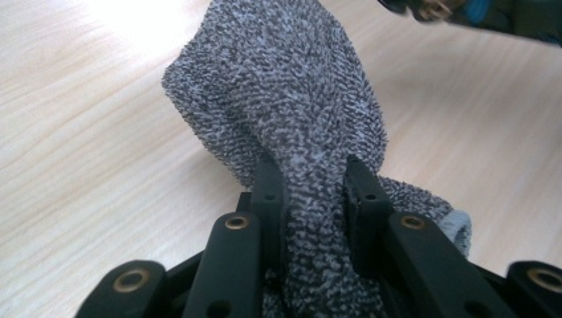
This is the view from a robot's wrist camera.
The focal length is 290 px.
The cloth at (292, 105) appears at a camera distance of 9.1 centimetres.
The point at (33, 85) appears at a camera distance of 17.9 centimetres.
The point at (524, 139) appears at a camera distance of 21.6 centimetres.
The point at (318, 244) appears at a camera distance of 7.5 centimetres.
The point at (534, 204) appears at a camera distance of 19.4 centimetres.
